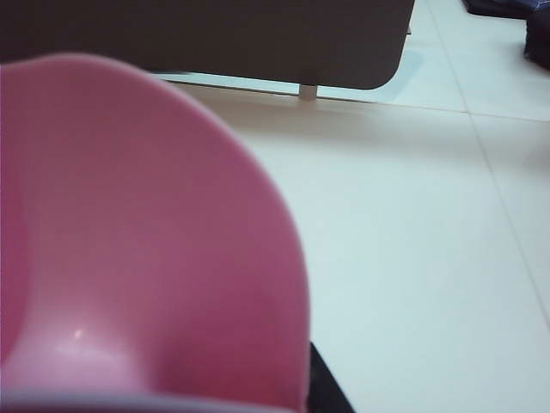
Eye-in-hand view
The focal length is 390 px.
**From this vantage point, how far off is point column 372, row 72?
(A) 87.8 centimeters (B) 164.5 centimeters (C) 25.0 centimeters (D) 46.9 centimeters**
D

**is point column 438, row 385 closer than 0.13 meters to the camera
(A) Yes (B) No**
B

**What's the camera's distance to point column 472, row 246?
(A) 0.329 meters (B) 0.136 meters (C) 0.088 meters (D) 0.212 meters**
A

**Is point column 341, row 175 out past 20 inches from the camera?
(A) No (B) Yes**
A

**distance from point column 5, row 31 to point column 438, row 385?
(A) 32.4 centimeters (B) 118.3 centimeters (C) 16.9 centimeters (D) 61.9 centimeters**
D

